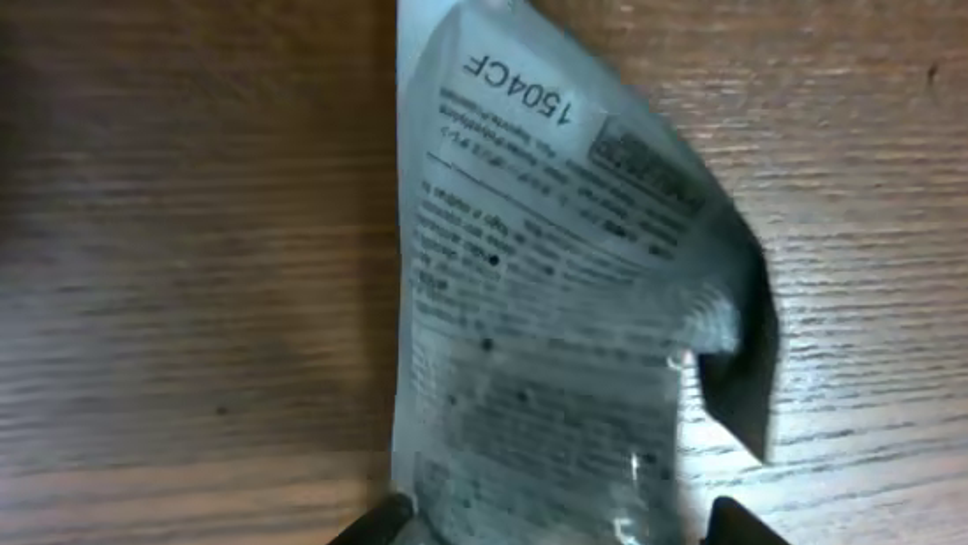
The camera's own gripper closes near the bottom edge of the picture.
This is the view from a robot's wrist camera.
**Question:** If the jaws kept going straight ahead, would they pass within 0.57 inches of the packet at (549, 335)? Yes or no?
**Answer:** no

